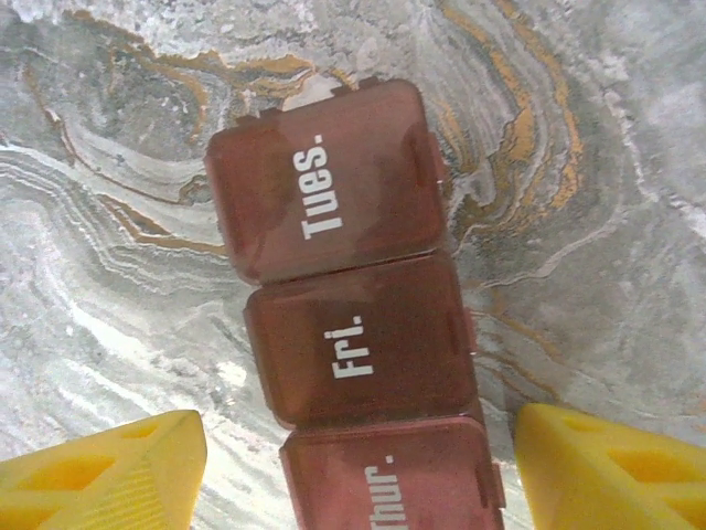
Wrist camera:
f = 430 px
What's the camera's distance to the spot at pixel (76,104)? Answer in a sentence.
In this image, the depth of the spot at pixel (76,104) is roughly 106 mm.

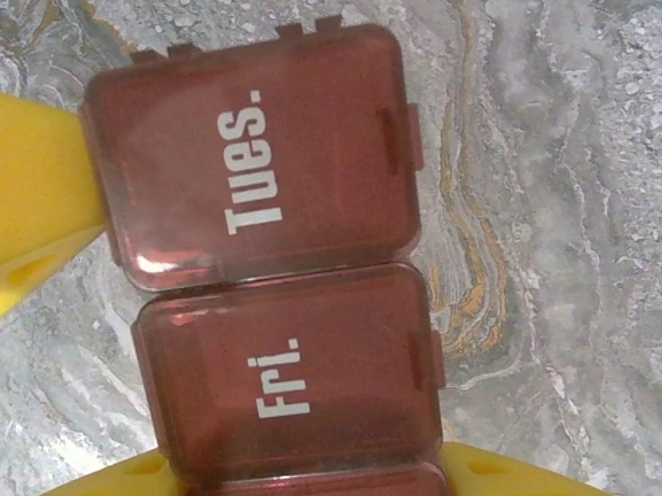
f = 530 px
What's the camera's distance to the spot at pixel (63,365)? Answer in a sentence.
In this image, the depth of the spot at pixel (63,365) is roughly 171 mm.

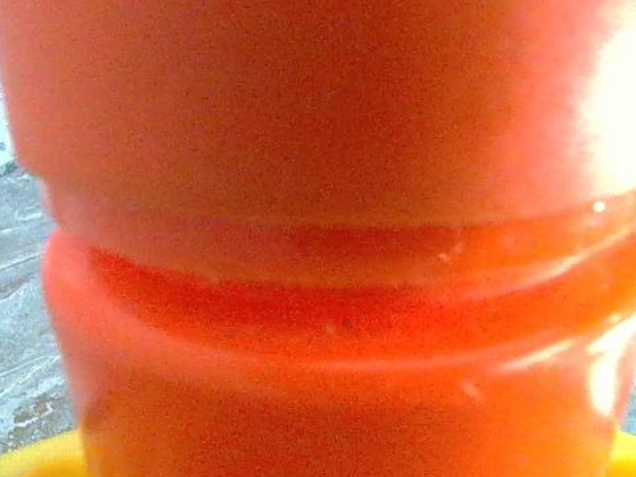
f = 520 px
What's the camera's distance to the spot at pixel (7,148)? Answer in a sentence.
In this image, the depth of the spot at pixel (7,148) is roughly 540 mm.

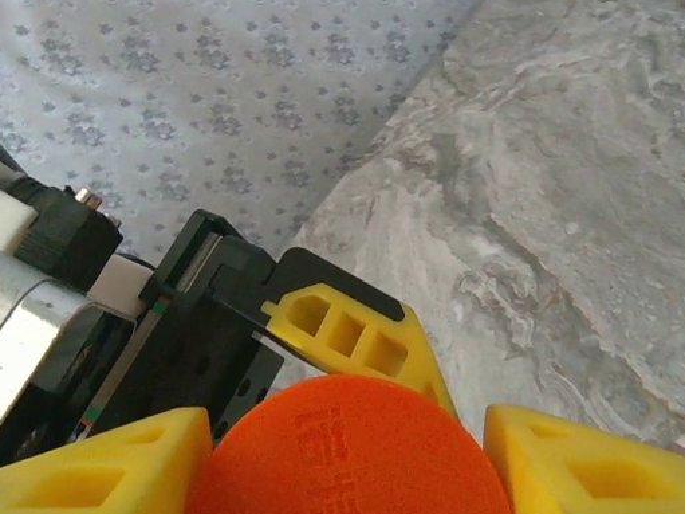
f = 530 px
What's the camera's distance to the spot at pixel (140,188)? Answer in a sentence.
In this image, the depth of the spot at pixel (140,188) is roughly 697 mm.

